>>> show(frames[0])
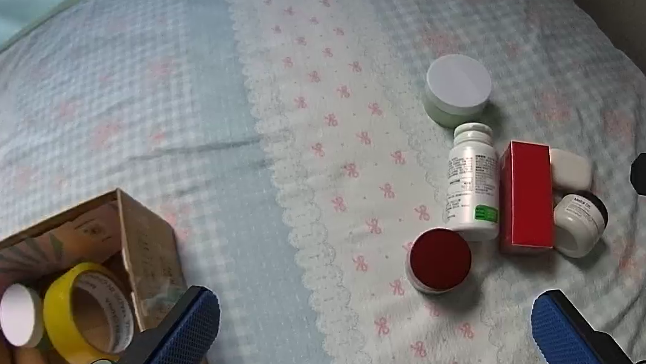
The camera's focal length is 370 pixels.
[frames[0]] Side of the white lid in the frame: right.
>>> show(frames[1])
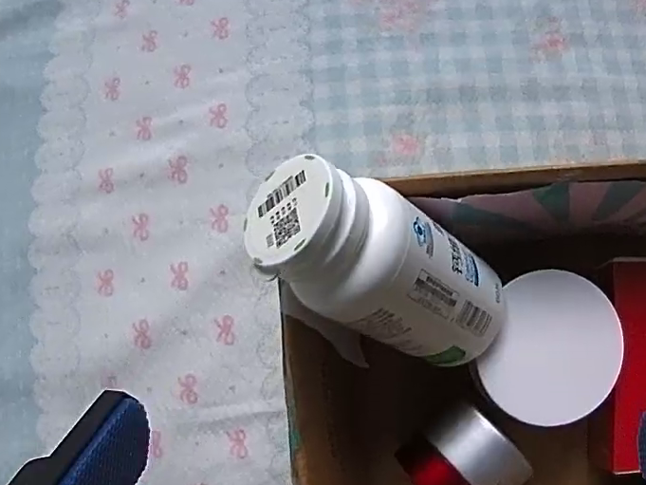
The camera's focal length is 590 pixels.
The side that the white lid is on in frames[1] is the right.
